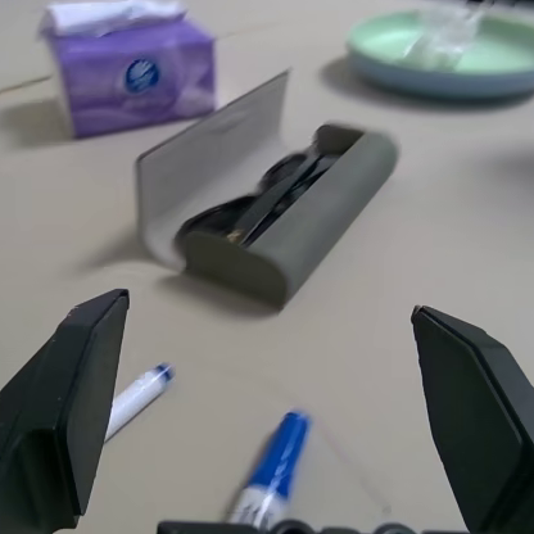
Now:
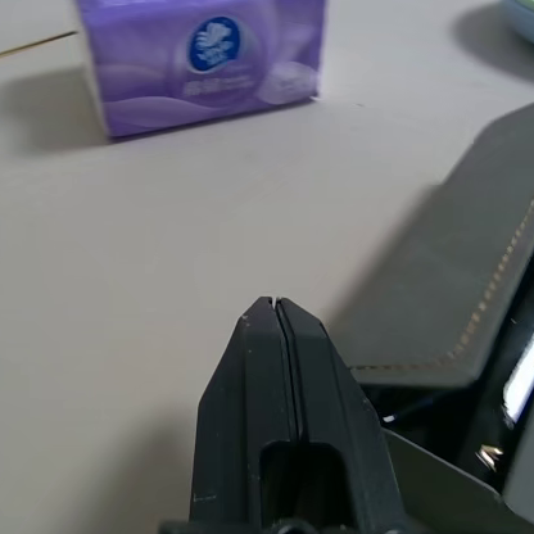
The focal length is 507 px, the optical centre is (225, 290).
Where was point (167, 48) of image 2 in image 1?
[111, 77]
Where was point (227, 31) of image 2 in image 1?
[149, 66]
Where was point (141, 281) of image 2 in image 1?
[92, 206]
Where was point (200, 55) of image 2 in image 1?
[133, 83]
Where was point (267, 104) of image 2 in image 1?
[180, 115]
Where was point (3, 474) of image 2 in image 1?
[11, 286]
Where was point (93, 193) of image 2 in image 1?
[63, 166]
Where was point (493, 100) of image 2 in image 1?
[333, 111]
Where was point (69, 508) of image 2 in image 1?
[48, 296]
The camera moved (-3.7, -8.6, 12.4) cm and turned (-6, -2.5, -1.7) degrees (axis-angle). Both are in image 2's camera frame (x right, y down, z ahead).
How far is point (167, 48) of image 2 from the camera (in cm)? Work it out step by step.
Same point in image 1: (111, 77)
Lens distortion: small
Corrected for the turn = (111, 77) rotated by (6, 2.5, 1.7) degrees = (136, 10)
Parallax in y = 10 − 48 = -38 px
Pixels from centre = 10 − 290 = -280 px
Depth = (focal length × move down − pixels from centre × move ahead) / parallax = (507 × (-8.6) − (-280) × 12.4) / (-38) = (-4360.2 − (-3472)) / (-38) = -888.2 / (-38) = 23.4 cm
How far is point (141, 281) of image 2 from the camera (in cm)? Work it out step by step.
Same point in image 1: (92, 206)
Lens distortion: small
Corrected for the turn = (92, 206) rotated by (6, 2.5, 1.7) degrees = (116, 148)
Parallax in y = 148 − 281 = -133 px
Pixels from centre = 148 − 290 = -142 px
Depth = (focal length × move down − pixels from centre × move ahead) / parallax = (507 × (-8.6) − (-142) × 12.4) / (-133) = (-4360.2 − (-1760.8)) / (-133) = -2599.4 / (-133) = 19.5 cm
